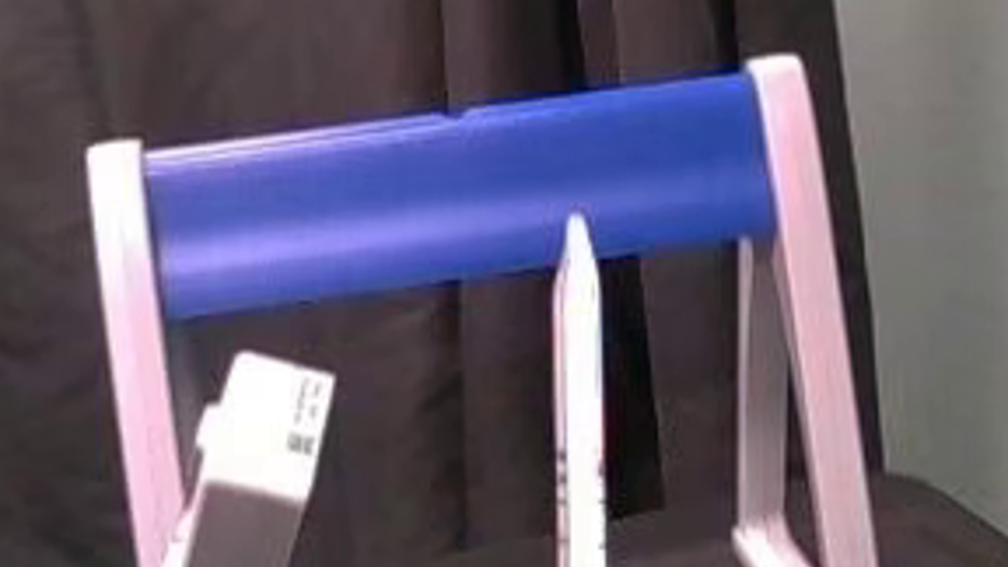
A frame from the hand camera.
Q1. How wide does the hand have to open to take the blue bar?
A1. ~2.6 inches

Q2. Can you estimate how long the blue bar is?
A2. ~10.0 inches

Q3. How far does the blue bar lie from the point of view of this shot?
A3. ~22.4 inches

